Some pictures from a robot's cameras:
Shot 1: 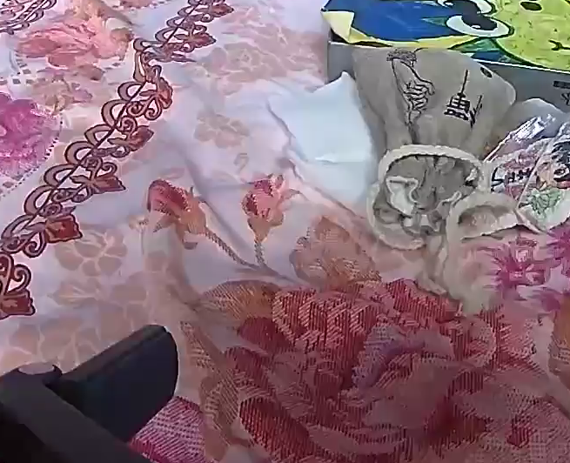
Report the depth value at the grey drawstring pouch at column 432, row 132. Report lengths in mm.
380
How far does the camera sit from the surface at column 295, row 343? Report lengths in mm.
277
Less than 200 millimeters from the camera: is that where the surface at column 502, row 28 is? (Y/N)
N
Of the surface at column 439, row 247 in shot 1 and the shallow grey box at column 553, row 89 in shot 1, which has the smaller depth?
surface at column 439, row 247 in shot 1
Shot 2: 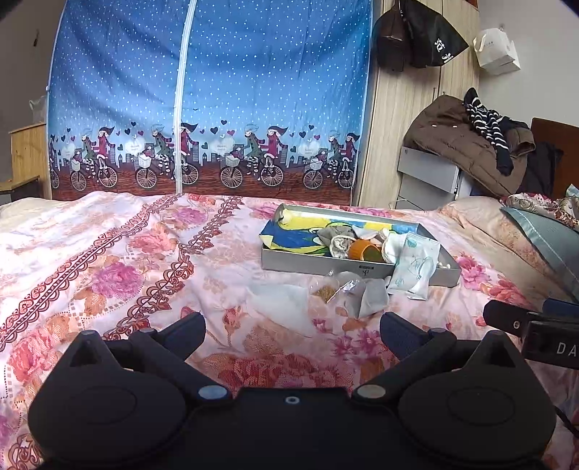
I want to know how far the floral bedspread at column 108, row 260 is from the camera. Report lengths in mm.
355
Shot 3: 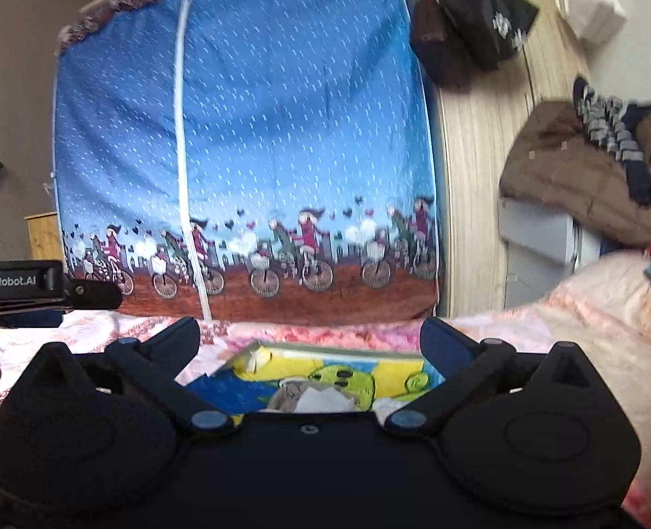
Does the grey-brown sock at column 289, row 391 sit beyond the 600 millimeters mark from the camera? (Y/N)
N
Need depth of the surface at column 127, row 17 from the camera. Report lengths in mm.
934
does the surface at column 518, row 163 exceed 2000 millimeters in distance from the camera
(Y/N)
N
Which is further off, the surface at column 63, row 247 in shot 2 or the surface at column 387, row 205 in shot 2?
surface at column 387, row 205 in shot 2
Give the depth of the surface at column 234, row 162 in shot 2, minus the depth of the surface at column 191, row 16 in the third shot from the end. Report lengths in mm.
539
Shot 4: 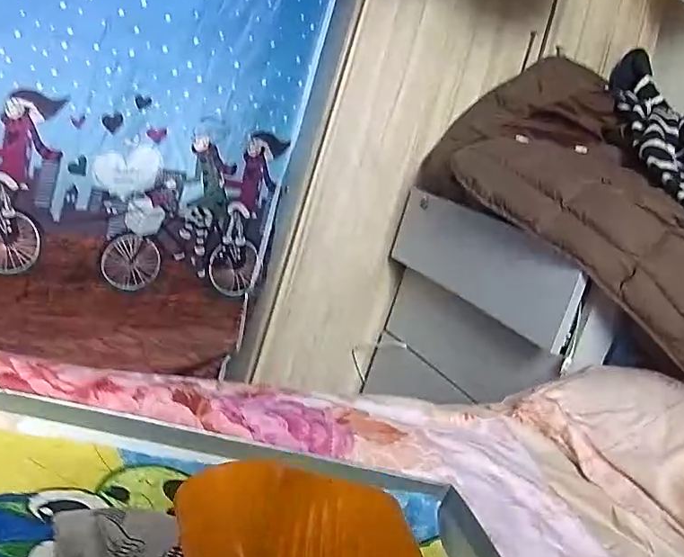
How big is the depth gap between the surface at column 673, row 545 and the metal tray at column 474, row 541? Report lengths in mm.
168
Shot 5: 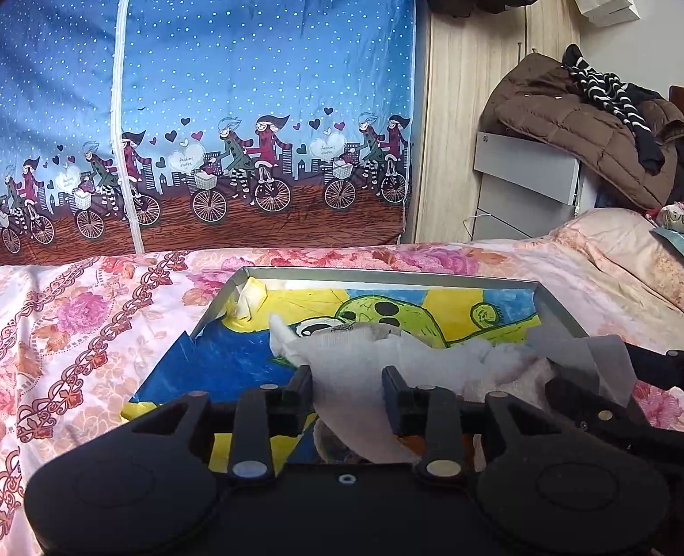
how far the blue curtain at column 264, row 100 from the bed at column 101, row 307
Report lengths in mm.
642
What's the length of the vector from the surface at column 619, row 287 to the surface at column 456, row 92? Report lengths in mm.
744
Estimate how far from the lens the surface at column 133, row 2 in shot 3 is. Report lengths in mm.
917
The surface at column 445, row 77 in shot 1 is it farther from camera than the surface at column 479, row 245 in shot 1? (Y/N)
Y
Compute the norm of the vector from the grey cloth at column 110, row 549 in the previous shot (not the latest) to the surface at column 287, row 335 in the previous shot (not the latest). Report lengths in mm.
884
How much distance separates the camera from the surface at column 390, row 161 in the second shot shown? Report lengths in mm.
1239
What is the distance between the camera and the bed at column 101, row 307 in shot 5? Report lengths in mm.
319
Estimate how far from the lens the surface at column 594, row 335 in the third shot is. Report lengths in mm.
450
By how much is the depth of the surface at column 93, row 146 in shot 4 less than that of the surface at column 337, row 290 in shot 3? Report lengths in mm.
272
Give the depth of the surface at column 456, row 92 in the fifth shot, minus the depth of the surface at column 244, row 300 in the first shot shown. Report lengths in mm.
561
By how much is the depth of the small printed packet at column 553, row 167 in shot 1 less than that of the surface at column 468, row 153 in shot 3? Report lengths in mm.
715
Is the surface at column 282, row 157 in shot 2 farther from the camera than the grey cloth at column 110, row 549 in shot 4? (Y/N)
Y
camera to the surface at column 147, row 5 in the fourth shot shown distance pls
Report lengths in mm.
857
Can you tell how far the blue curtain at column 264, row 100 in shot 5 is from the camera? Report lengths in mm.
733
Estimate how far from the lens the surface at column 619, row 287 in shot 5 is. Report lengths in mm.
410
